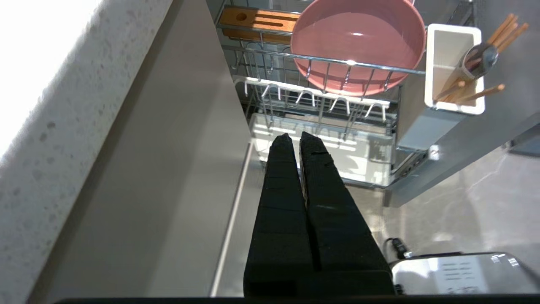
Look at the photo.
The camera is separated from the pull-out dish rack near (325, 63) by 467mm.
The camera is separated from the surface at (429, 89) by 395mm.
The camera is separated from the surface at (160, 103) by 214mm.
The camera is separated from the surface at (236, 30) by 484mm.
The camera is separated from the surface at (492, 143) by 399mm.
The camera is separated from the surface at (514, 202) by 790mm.
